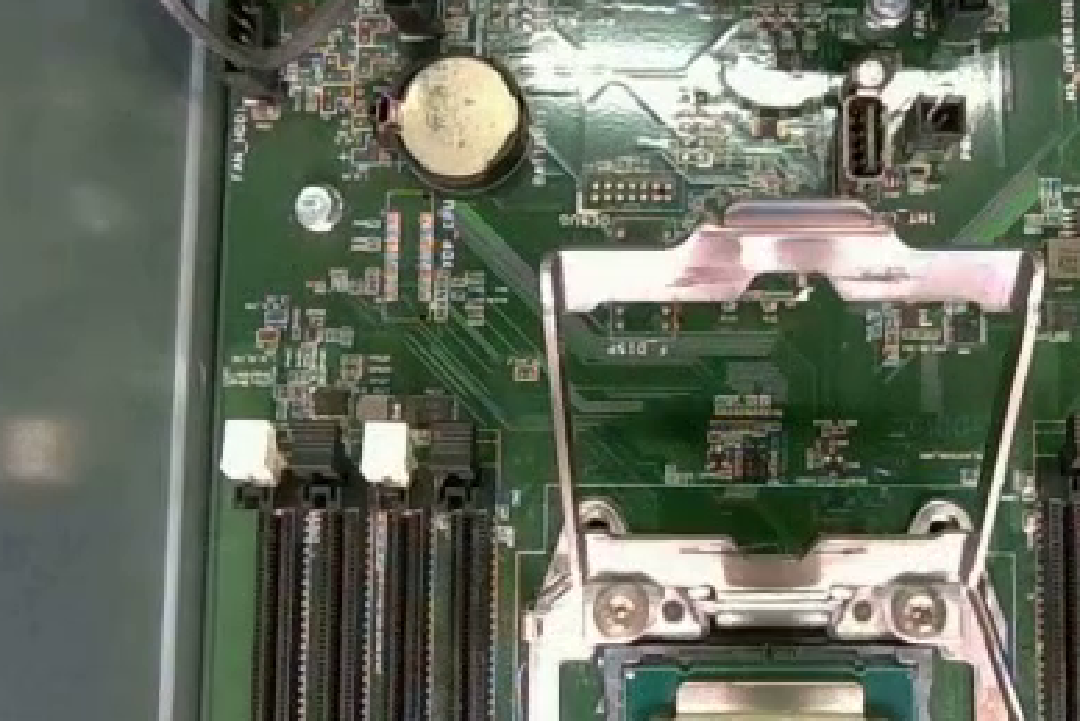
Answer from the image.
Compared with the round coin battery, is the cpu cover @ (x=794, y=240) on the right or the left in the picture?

Right.

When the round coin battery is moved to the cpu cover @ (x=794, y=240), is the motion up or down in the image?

Down.

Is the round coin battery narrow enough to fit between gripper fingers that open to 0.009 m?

No.

